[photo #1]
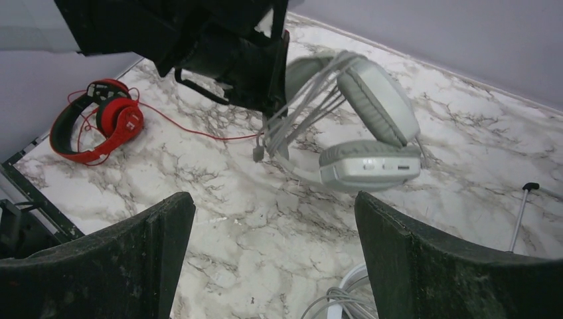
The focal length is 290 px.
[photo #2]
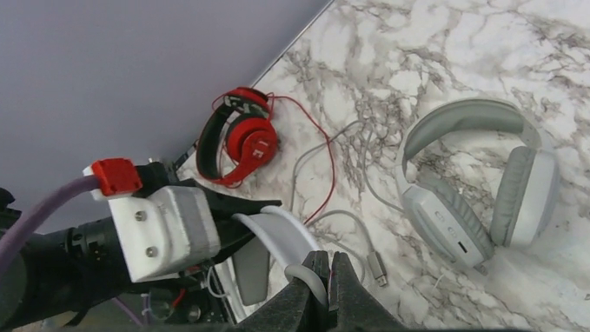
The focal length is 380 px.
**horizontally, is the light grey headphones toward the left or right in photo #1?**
right

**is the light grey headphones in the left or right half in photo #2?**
right

